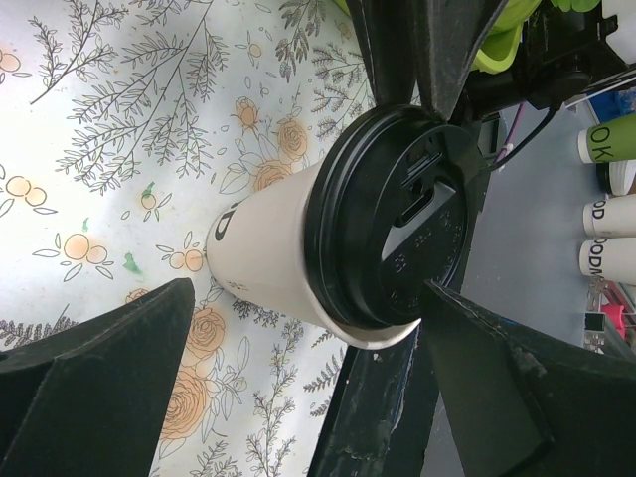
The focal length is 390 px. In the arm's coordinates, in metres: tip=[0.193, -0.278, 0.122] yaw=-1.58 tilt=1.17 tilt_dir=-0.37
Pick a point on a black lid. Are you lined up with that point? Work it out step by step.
Black lid: at (388, 219)
Going straight down, the gripper lands at: (306, 289)
Error right in the image ≈ 0.008 m
Error up in the image ≈ 0.023 m
Image right, in the arm's axes = (cos(yaw), sin(yaw)) = (cos(-1.58), sin(-1.58)) = (-0.009, -1.000)
Image up, in the arm's axes = (-sin(yaw), cos(yaw)) = (1.000, -0.009)
Move = error right × image right + error up × image up = 0.008 × (-0.009, -1.000) + 0.023 × (1.000, -0.009) = (0.023, -0.008) m
New position = tip + move = (0.193, -0.278) + (0.023, -0.008) = (0.216, -0.286) m
Distance to move = √(0.023² + (-0.008)²) = 0.024 m
Lined up (within 0.02 m)? 0.024 ≥ 0.02, so no
